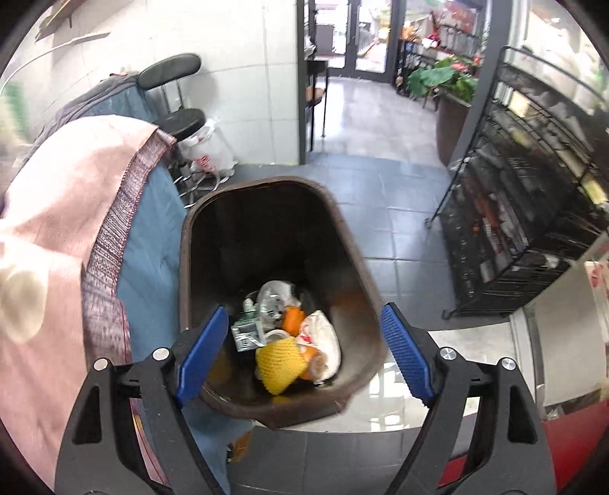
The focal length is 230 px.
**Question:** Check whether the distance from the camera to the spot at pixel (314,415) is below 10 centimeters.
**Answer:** no

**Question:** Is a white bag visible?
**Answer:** yes

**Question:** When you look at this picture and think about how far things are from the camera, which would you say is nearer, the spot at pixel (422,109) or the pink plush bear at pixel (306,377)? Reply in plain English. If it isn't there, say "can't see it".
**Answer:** can't see it

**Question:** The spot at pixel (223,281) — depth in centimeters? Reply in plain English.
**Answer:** The picture puts the spot at pixel (223,281) at a depth of 42.3 centimeters.

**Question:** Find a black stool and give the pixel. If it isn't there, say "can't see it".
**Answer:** (183,118)

